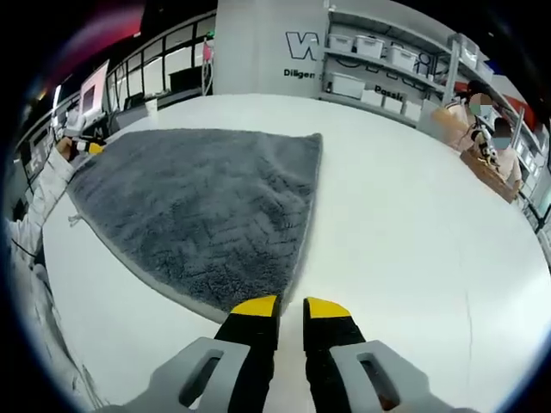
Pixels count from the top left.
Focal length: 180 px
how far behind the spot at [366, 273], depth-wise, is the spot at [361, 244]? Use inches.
0.9 inches
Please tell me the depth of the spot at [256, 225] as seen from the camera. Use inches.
6.6 inches
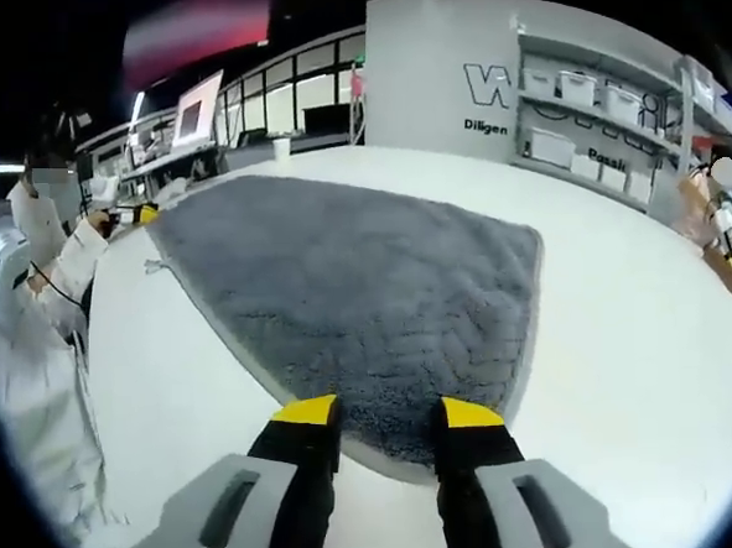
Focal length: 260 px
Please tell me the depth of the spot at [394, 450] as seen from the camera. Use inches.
3.8 inches
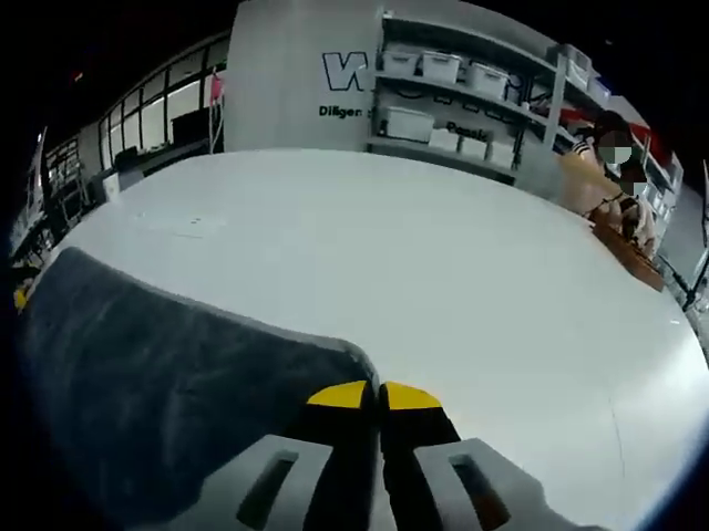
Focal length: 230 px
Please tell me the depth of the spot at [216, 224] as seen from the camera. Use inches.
9.9 inches
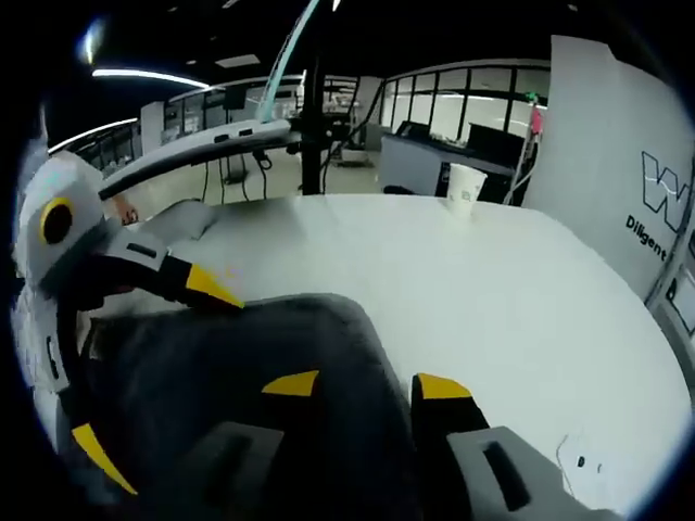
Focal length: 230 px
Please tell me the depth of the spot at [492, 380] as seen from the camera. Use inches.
5.3 inches
